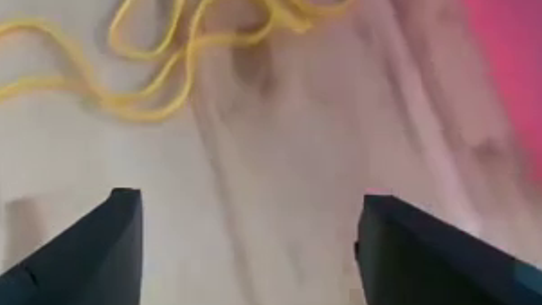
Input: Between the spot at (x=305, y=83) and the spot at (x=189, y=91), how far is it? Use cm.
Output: 4.7 cm.
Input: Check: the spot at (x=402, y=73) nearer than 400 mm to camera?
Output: Yes.
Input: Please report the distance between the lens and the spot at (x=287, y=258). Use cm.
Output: 22.2 cm.
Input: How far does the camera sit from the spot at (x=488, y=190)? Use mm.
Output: 238 mm.
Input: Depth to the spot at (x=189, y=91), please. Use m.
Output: 0.236 m.
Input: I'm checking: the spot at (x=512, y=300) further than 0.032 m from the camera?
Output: Yes.
